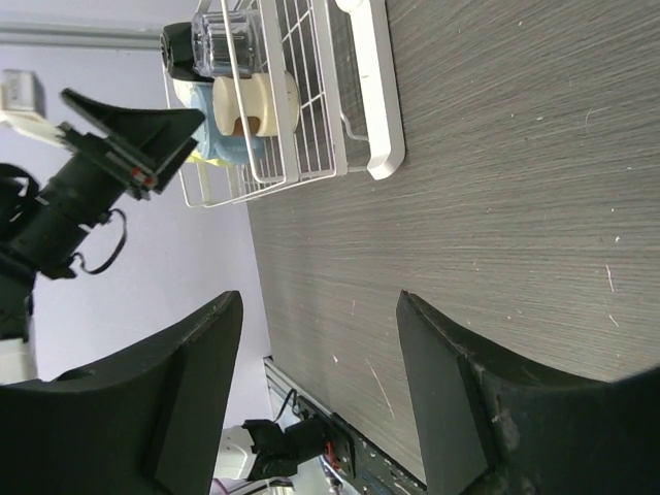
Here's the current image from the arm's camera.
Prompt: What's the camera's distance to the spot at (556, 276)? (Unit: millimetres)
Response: 276 millimetres

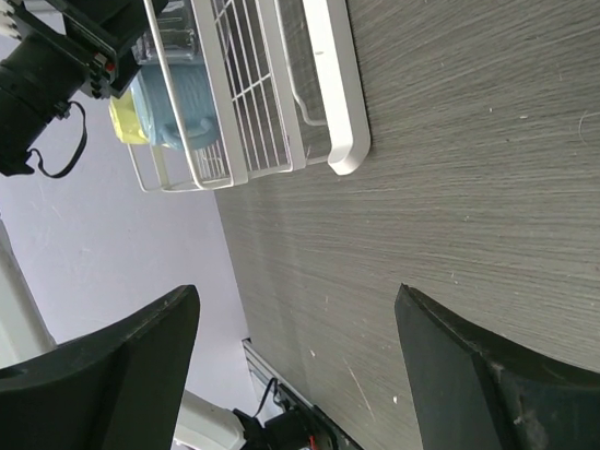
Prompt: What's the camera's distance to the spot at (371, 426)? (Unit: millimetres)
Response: 495 millimetres

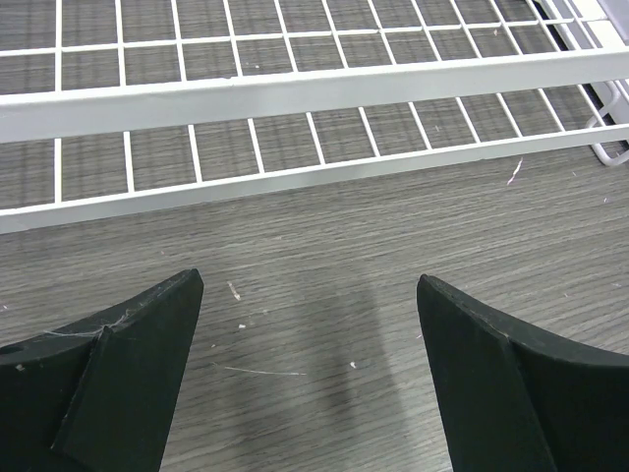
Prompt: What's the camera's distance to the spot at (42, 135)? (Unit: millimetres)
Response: 97 millimetres

